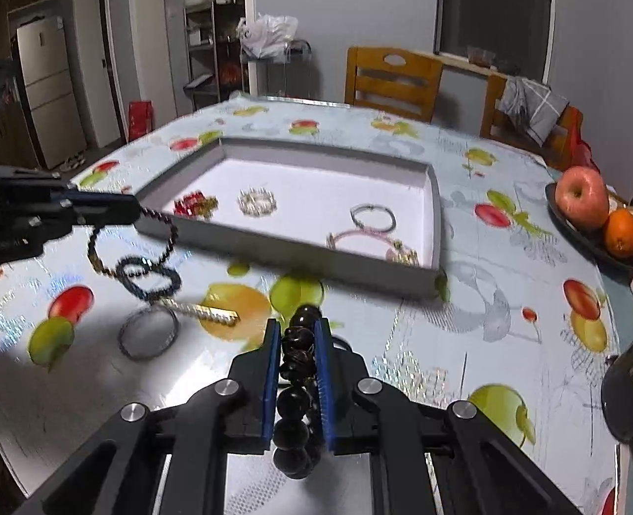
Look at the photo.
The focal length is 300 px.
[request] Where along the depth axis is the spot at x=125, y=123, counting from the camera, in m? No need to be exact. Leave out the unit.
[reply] 2.19
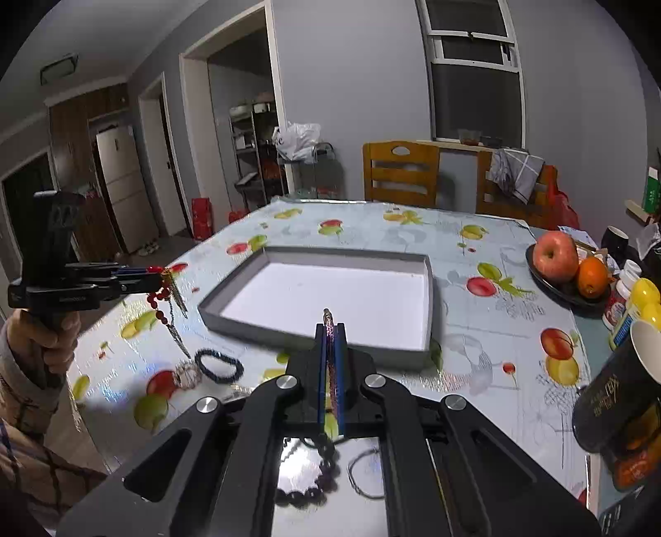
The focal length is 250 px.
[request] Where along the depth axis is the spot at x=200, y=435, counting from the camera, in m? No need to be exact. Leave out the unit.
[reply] 0.05
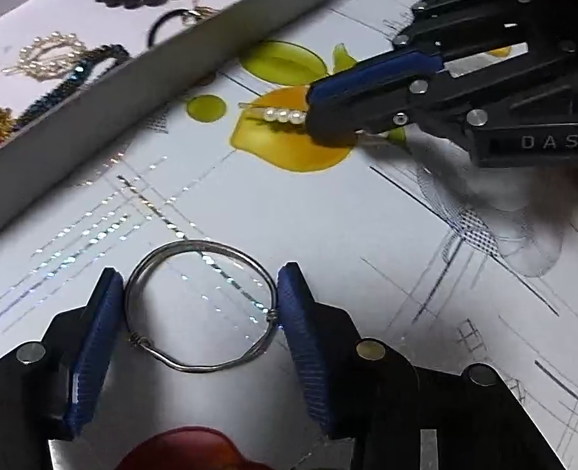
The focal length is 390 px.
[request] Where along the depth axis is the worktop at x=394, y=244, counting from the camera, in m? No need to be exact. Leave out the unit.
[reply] 0.15
